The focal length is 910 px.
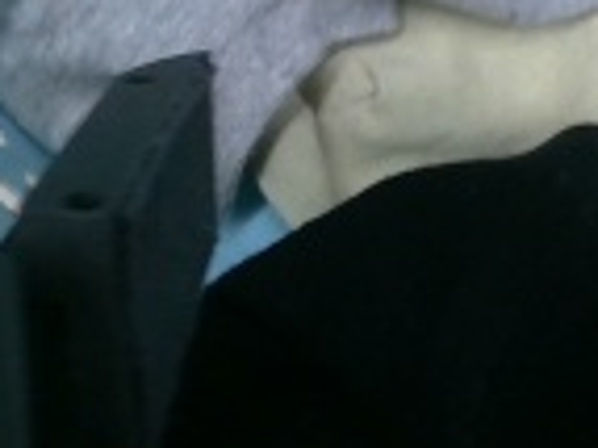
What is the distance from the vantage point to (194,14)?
0.500 ft

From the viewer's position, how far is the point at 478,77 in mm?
169

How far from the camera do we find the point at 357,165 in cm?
16.9

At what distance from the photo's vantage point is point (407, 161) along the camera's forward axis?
0.556 ft

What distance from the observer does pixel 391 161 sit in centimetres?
16.9

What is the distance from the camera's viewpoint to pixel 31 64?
16.0 cm
